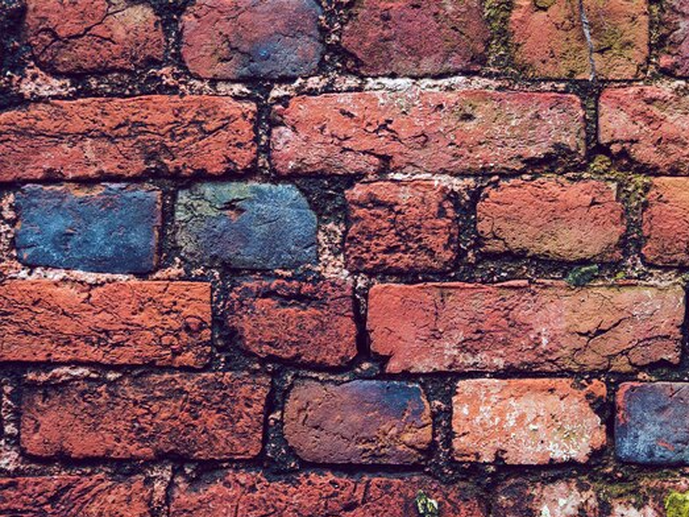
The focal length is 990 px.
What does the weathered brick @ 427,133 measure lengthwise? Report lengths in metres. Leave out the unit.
0.222
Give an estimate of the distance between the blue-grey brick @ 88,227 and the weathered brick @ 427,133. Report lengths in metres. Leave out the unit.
0.253
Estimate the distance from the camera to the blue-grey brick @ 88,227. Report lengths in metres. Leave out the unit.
0.717
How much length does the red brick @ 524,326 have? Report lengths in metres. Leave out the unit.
0.222
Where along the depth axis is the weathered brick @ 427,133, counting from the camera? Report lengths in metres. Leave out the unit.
0.710
